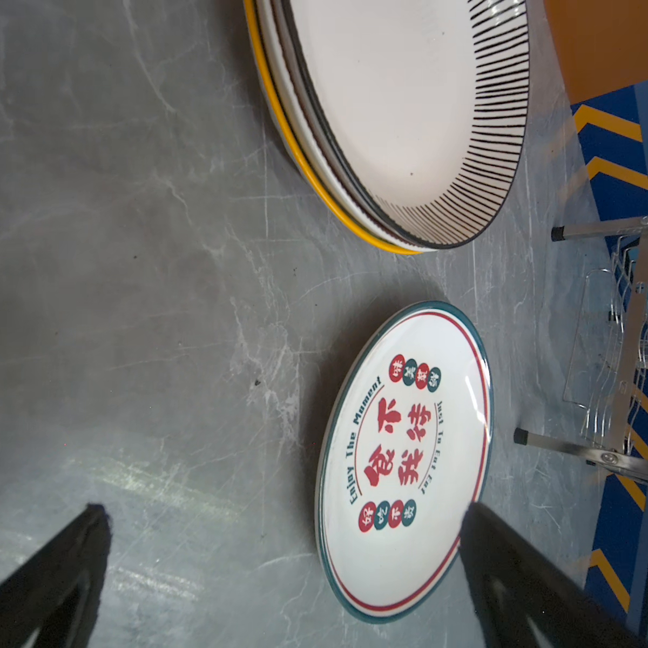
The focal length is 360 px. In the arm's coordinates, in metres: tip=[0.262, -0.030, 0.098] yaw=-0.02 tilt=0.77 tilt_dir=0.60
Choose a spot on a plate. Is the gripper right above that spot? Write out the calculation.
Plate: pixel (403, 460)
Where the gripper would land: (171, 430)
Error right in the picture ≈ 0.161 m
Error up in the picture ≈ -0.052 m
Picture right, in the arm's axes = (cos(yaw), sin(yaw)) = (cos(-0.02), sin(-0.02)) = (1.000, -0.020)
Picture up, in the arm's axes = (-sin(yaw), cos(yaw)) = (0.020, 1.000)
Move = error right × picture right + error up × picture up = 0.161 × (1.000, -0.020) + (-0.052) × (0.020, 1.000) = (0.160, -0.055) m
Target = tip + move = (0.262, -0.030) + (0.160, -0.055) = (0.422, -0.085) m
Distance to move = √(0.160² + (-0.055)²) = 0.169 m
Lined up (within 0.02 m)? 0.169 ≥ 0.02, so no
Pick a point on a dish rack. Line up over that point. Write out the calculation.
Dish rack: pixel (615, 435)
Where the gripper would land: (171, 430)
Error right in the picture ≈ 0.386 m
Error up in the picture ≈ -0.064 m
Picture right, in the arm's axes = (cos(yaw), sin(yaw)) = (cos(-0.02), sin(-0.02)) = (1.000, -0.020)
Picture up, in the arm's axes = (-sin(yaw), cos(yaw)) = (0.020, 1.000)
Move = error right × picture right + error up × picture up = 0.386 × (1.000, -0.020) + (-0.064) × (0.020, 1.000) = (0.385, -0.072) m
Target = tip + move = (0.262, -0.030) + (0.385, -0.072) = (0.647, -0.102) m
Distance to move = √(0.385² + (-0.072)²) = 0.392 m
Lined up before the move (within 0.02 m)? 0.392 ≥ 0.02, so no
